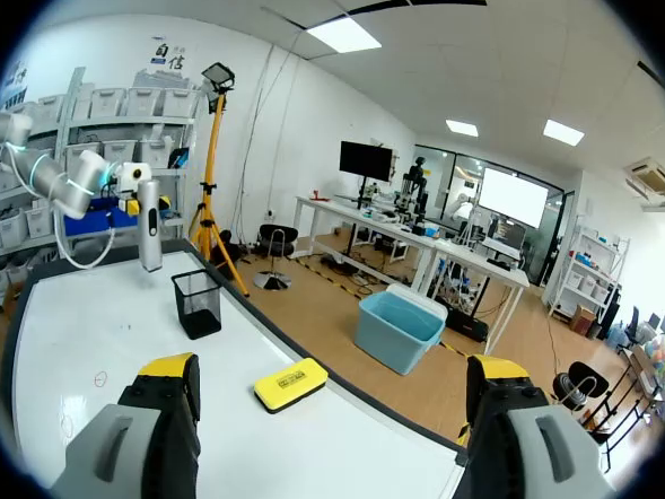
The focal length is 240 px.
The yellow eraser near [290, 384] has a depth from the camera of 1.0 ft.
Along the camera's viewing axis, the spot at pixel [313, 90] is 9.2 ft out.
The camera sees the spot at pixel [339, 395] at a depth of 1.0 ft.
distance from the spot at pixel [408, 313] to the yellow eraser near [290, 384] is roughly 4.8 ft
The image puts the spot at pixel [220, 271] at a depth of 6.5 ft.
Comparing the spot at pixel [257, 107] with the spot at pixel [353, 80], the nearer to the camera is the spot at pixel [257, 107].
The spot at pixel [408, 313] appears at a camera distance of 5.2 ft.
